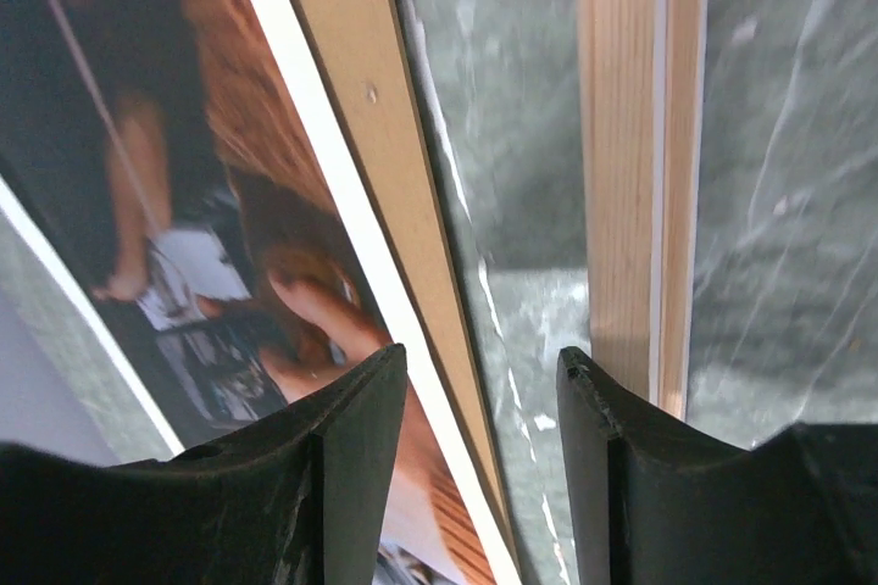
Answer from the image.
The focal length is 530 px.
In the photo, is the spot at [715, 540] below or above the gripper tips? The spot at [715, 540] appears below the gripper tips in the photo.
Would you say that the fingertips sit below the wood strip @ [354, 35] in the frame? Yes.
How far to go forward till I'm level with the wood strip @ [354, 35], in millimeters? 64mm from the fingertips.
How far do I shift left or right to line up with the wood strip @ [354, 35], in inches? Roughly 1.4in left for the wood strip @ [354, 35].
